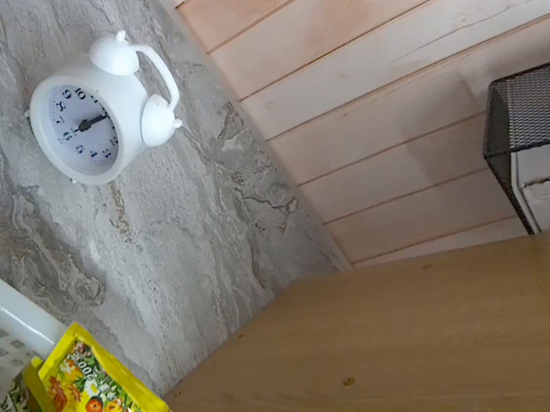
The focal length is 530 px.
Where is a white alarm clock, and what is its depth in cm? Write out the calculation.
Location: (93, 113)
Edges: (71, 61), (138, 154)
Size in pixels = √((138 - 71)² + (154 - 61)²) = 115 px
Actual size ≈ 7.7 cm
Depth = focal length × actual size / size in pixels = 530 × 7.7 / 115 = 35.5 cm
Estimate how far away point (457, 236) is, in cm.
65.4
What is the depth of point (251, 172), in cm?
60.3
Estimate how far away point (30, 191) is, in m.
0.40
